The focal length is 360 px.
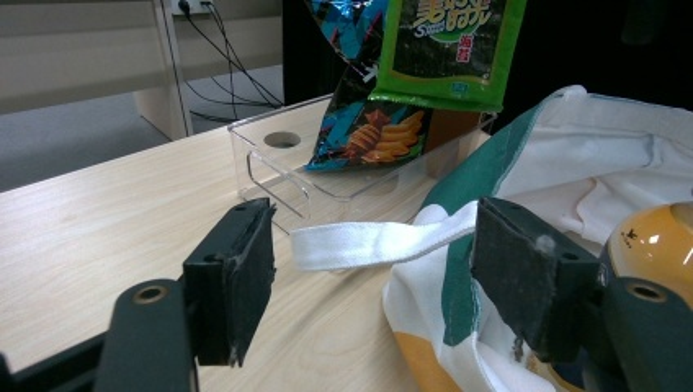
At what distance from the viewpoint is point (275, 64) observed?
70.25 inches

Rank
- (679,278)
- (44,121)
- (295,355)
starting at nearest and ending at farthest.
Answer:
1. (679,278)
2. (295,355)
3. (44,121)

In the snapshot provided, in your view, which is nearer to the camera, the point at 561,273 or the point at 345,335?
the point at 561,273

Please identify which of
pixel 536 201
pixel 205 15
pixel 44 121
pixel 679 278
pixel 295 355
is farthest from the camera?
pixel 44 121

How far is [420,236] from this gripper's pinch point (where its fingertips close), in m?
0.059

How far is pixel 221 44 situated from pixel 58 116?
3.550 feet

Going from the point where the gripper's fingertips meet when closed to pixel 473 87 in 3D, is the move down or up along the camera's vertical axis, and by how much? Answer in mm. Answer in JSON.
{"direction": "up", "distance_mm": 98}

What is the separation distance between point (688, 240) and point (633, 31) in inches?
8.46

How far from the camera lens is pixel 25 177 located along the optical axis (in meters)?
1.437

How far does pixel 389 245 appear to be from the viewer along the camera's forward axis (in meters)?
0.168

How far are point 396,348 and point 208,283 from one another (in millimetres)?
206

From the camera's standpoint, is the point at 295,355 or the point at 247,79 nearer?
the point at 295,355

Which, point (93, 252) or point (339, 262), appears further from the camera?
point (93, 252)

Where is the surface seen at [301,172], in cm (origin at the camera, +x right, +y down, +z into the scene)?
(-5.3, -2.8, 41.8)

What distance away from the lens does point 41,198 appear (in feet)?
1.127

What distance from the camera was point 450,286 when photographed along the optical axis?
176 mm

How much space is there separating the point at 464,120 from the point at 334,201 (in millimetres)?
198

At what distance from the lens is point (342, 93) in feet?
1.175

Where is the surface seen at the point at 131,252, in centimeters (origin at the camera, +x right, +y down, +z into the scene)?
(-18.0, 4.7, 29.6)

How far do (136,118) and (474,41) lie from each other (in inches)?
83.26

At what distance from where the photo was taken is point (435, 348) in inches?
6.49

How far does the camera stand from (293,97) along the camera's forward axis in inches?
61.18

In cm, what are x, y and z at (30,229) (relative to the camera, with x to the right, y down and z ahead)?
(-27.7, 2.9, 30.9)

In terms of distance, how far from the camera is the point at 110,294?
0.856 feet

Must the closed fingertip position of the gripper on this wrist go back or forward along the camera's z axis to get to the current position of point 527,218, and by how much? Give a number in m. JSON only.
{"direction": "back", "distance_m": 0.024}

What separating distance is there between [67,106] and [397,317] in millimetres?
2454

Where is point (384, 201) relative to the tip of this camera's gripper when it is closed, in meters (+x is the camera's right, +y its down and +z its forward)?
(0.026, -0.002, 0.217)
